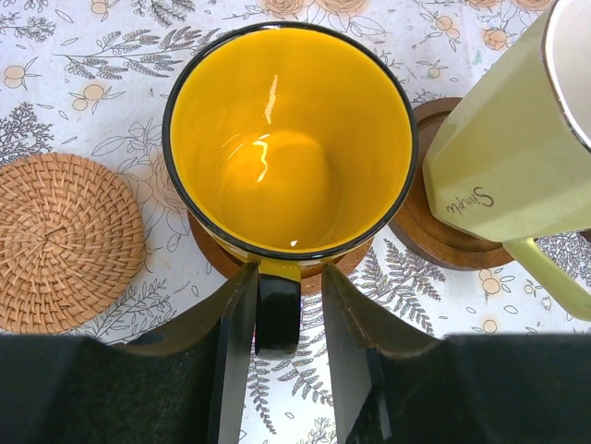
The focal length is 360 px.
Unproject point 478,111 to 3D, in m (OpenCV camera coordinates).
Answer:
(0.070, -0.045, 0.139)

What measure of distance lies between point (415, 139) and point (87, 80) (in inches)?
7.94

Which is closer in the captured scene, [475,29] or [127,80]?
[127,80]

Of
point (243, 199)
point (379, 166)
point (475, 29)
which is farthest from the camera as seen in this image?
point (475, 29)

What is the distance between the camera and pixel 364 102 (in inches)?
5.69

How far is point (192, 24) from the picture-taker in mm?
232

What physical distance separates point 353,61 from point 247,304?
0.097m

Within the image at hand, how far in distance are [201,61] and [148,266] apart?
0.120m

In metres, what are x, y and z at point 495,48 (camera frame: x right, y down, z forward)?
(0.141, -0.127, 0.253)

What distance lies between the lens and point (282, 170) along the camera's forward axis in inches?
7.24

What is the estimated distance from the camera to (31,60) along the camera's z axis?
0.216 metres

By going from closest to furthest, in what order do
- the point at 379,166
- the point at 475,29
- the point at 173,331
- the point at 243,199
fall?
the point at 173,331, the point at 379,166, the point at 243,199, the point at 475,29

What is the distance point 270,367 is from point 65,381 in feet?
0.566

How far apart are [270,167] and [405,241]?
0.091 metres

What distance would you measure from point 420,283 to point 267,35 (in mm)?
156

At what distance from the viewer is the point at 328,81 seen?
0.149m

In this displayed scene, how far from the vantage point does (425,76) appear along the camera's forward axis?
0.242 m

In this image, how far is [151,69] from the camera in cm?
22.3

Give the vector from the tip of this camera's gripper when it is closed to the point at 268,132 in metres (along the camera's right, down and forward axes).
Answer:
(-0.011, -0.065, 0.030)

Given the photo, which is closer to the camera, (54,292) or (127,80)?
(54,292)

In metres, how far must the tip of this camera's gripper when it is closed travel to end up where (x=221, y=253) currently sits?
0.057

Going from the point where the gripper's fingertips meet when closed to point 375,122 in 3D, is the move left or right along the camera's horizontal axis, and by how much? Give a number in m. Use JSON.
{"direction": "right", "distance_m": 0.035}

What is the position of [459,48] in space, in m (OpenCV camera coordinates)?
(0.114, -0.125, 0.250)

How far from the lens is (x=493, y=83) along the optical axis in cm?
13.1

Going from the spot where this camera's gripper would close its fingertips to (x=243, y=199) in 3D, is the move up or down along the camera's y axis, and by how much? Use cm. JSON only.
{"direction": "up", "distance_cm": 3.2}

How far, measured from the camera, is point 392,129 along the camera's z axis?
0.441 ft

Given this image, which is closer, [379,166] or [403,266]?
[379,166]
